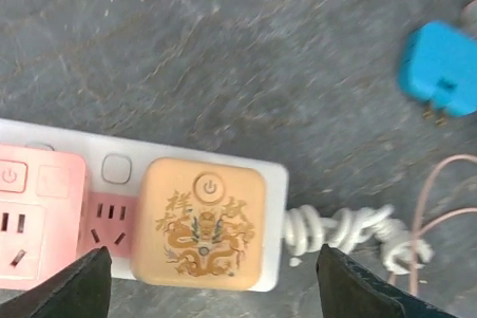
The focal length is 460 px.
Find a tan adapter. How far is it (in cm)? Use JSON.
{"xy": [206, 223], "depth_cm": 20.4}
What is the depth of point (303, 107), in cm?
31.9
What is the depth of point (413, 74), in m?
0.325
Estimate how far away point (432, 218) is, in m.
0.340
